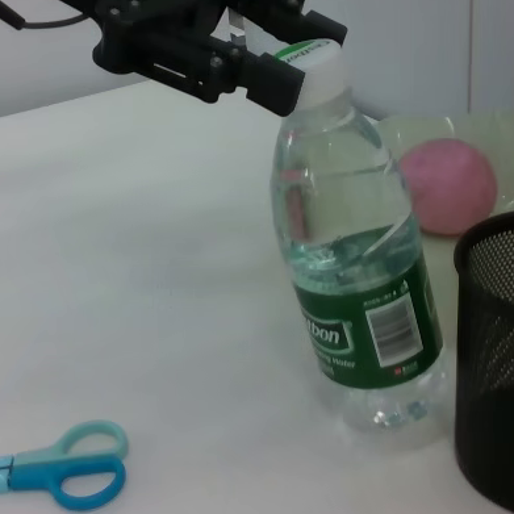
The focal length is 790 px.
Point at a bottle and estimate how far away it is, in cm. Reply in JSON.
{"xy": [346, 228], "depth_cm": 33.9}
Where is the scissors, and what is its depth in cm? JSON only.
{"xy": [42, 468], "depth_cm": 38.2}
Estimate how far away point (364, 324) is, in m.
0.350
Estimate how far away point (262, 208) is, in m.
0.615
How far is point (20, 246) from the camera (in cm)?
60.0
